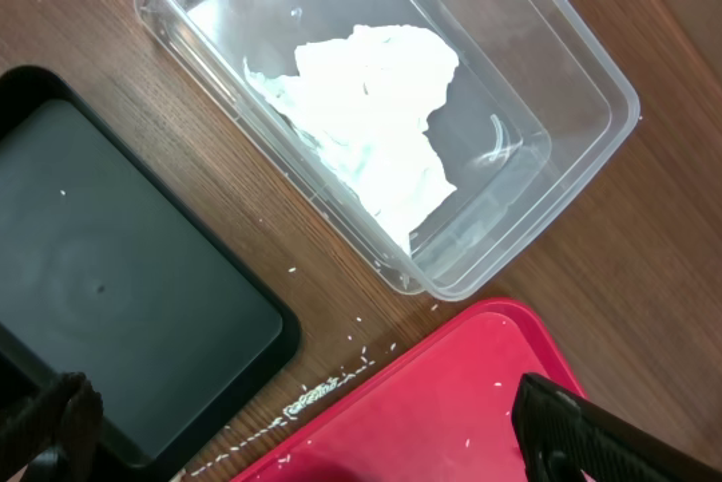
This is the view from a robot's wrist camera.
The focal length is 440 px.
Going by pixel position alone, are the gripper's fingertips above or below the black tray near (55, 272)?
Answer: below
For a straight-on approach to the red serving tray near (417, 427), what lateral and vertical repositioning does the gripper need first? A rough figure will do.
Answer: 4 in to the right, then 9 in down
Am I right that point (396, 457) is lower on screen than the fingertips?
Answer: yes
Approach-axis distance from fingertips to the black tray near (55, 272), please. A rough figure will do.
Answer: roughly 8 in
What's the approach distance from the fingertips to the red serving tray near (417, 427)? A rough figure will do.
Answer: roughly 7 in
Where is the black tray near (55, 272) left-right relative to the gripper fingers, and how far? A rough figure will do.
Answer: 7 in to the left
